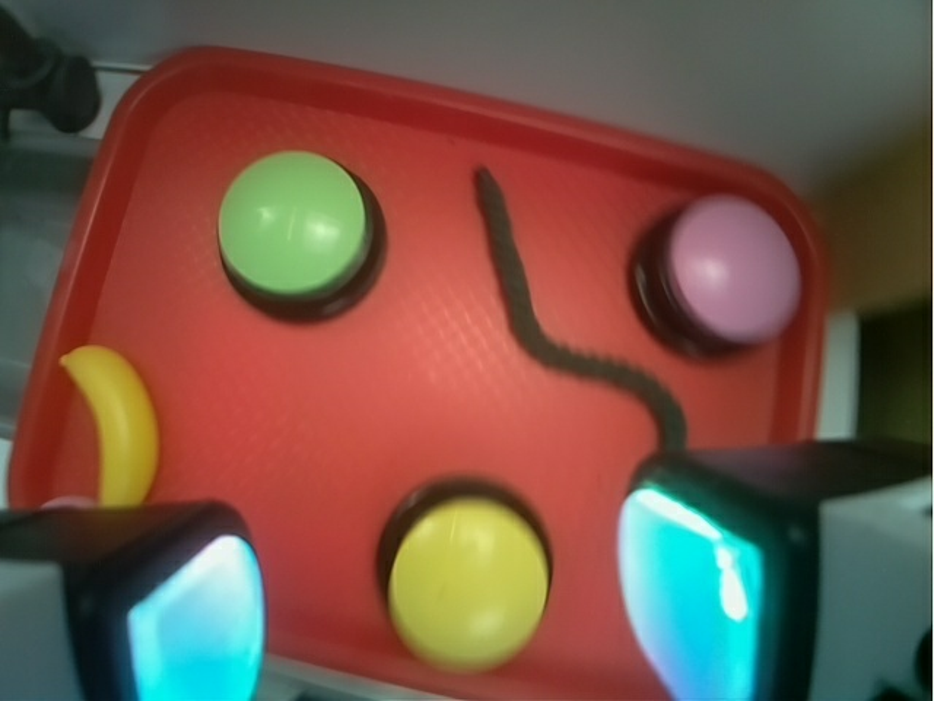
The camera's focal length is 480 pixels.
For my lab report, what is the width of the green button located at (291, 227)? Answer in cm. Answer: ~7.1 centimetres
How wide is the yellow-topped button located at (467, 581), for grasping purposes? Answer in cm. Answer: ~7.7 centimetres
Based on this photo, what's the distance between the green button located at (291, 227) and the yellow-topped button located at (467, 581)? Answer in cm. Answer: ~18.2 centimetres
